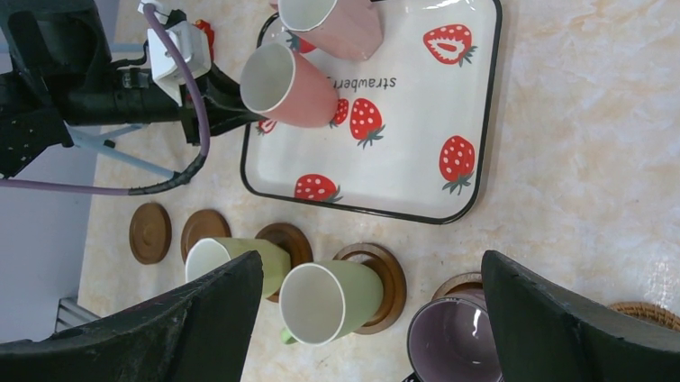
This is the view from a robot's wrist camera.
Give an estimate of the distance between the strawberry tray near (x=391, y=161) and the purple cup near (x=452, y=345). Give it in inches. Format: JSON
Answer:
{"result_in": 8.7}
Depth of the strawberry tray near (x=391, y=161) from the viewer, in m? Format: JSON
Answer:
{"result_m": 0.474}
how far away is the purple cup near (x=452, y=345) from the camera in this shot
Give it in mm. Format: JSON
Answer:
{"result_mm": 410}
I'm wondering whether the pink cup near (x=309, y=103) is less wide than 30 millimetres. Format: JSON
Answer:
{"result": false}
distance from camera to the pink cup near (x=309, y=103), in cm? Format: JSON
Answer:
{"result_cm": 45.5}
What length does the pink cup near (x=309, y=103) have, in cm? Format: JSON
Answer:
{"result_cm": 12.0}
